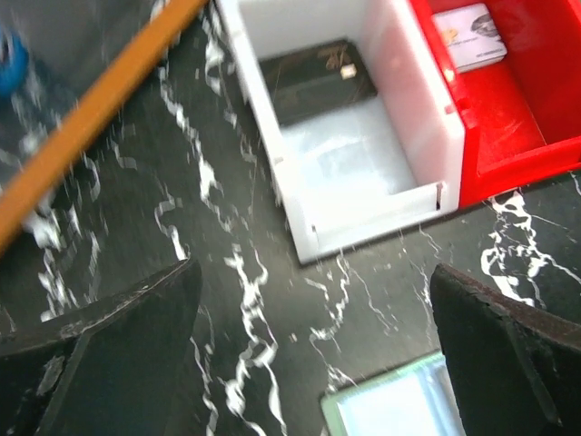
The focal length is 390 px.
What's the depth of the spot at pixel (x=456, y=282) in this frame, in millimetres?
118
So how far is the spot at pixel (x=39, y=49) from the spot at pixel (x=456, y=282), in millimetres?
365
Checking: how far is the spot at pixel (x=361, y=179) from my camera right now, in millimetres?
310
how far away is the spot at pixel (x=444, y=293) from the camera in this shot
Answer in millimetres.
128
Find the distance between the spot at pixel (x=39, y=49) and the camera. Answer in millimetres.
330
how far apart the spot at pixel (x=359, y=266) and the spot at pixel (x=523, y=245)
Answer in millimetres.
134
